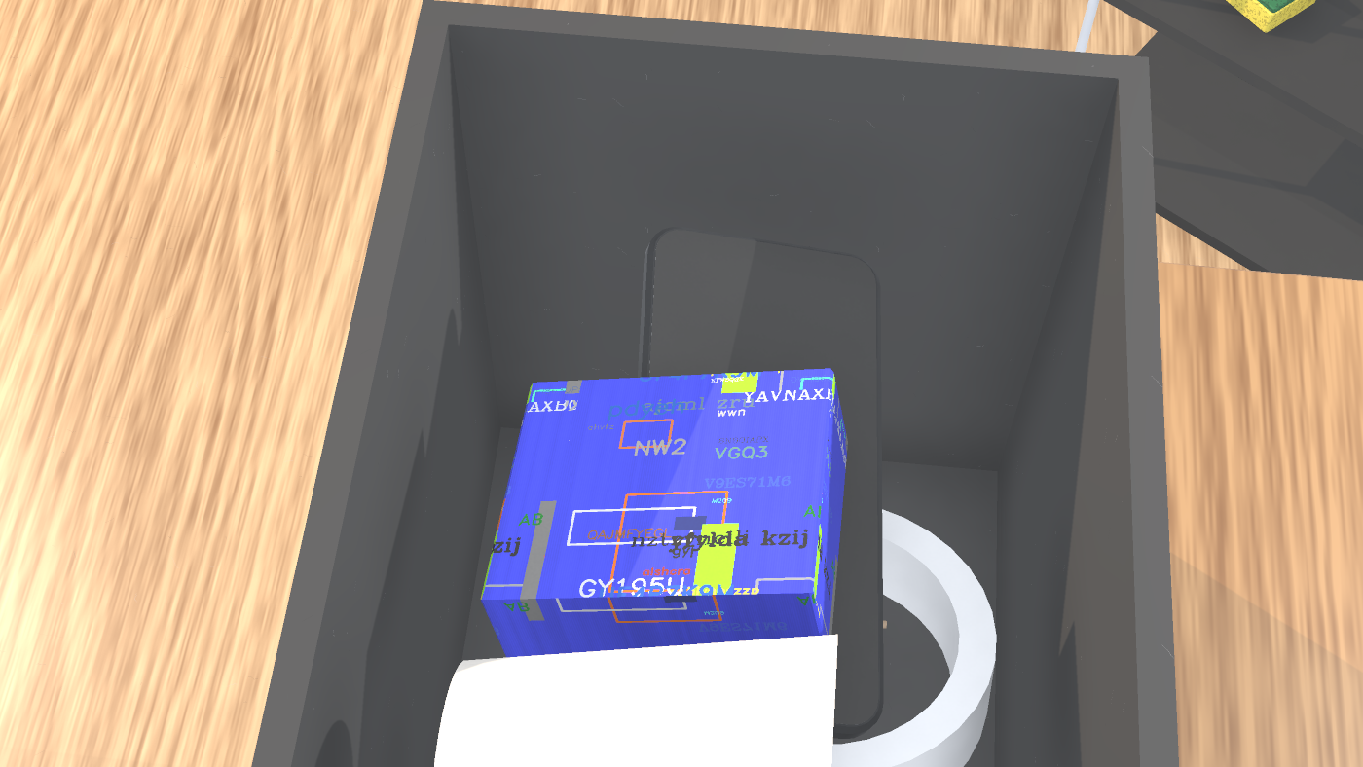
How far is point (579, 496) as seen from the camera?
1.651ft

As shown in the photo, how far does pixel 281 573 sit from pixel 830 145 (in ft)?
3.75

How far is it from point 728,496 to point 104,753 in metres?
1.17

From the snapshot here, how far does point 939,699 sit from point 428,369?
6.65 inches

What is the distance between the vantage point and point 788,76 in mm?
536

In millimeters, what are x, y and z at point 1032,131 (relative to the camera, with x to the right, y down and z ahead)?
(99, -71, 546)

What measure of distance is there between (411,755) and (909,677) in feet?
0.60

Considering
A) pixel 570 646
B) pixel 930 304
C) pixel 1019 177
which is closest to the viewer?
pixel 570 646

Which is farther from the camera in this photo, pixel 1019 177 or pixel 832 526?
pixel 1019 177

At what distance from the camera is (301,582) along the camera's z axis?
44.2 centimetres

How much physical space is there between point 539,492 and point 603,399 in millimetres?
34

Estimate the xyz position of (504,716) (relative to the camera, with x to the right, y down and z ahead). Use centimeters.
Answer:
(-3.9, 7.4, 43.2)

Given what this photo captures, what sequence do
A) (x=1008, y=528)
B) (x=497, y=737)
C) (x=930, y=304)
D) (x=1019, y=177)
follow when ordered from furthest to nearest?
(x=1008, y=528)
(x=930, y=304)
(x=1019, y=177)
(x=497, y=737)

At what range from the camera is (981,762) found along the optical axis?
2.129 feet

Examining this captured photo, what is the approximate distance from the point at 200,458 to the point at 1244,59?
3.121 feet

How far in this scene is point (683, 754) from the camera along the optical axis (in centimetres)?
42.0

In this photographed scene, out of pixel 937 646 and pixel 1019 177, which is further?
pixel 937 646

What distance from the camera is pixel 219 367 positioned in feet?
5.64

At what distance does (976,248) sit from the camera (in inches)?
23.43

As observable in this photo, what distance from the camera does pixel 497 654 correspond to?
668 millimetres

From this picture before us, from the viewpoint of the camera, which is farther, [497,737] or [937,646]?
[937,646]

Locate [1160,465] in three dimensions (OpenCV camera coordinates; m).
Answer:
(0.114, 0.020, 0.461)

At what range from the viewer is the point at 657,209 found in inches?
23.38
